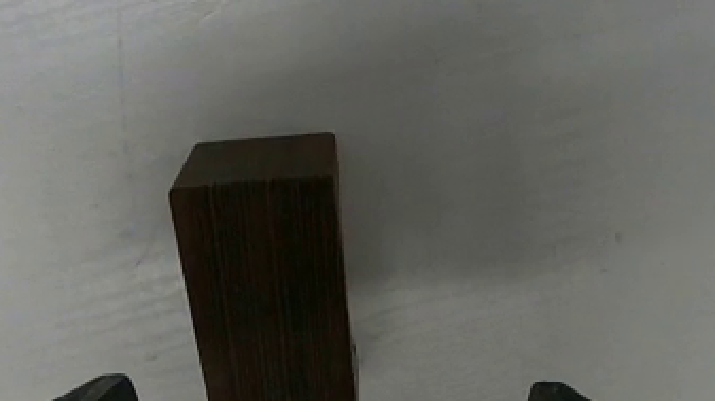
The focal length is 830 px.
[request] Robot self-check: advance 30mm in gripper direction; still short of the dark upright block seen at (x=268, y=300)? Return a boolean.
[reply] False
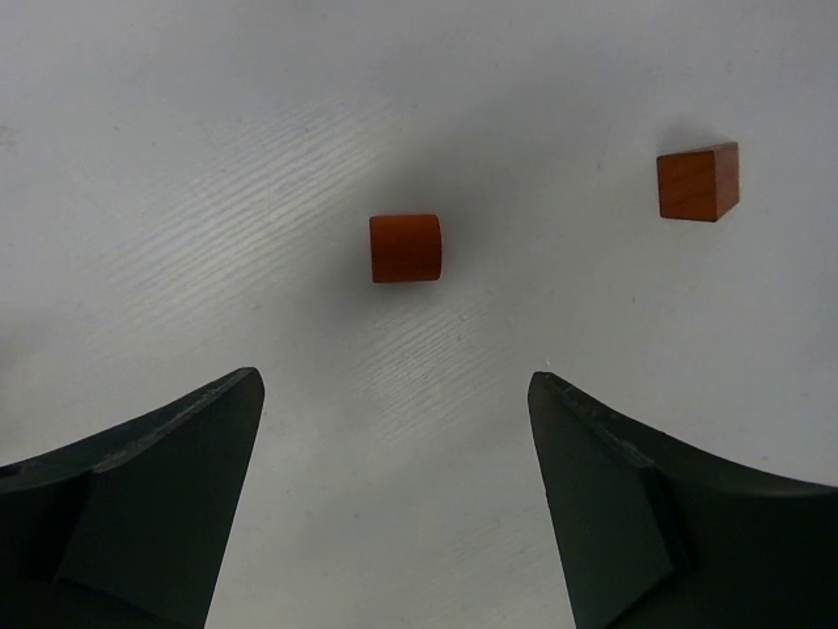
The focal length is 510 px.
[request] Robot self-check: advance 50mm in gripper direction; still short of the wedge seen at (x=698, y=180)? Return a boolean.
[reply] True
